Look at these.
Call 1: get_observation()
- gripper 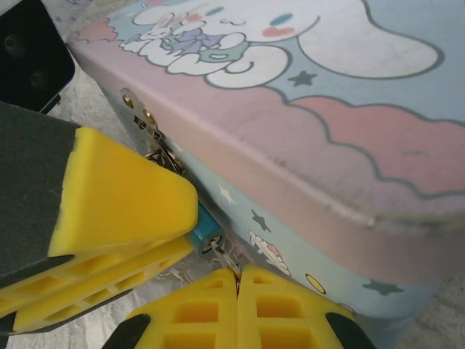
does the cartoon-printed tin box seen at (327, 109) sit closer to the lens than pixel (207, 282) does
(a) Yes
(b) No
a
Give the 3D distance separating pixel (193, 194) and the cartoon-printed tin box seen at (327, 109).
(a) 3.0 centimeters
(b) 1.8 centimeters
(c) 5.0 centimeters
c
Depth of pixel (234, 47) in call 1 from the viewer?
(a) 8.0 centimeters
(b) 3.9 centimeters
a
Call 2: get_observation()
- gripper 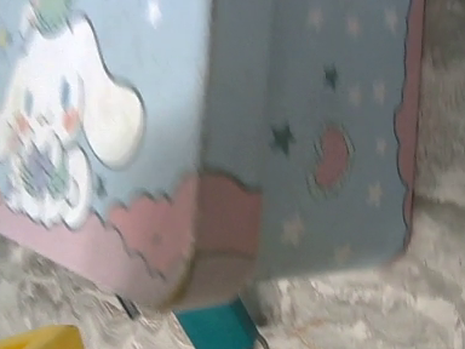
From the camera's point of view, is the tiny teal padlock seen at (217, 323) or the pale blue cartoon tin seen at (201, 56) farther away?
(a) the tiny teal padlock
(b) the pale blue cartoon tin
a
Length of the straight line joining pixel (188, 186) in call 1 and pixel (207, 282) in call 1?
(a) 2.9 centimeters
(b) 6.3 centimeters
a
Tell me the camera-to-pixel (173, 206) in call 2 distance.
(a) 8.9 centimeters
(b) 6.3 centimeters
a
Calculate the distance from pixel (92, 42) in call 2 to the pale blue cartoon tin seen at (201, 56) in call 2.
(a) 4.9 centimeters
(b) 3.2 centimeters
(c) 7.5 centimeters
a
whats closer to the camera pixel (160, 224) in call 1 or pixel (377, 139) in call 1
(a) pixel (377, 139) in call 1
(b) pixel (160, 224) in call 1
a
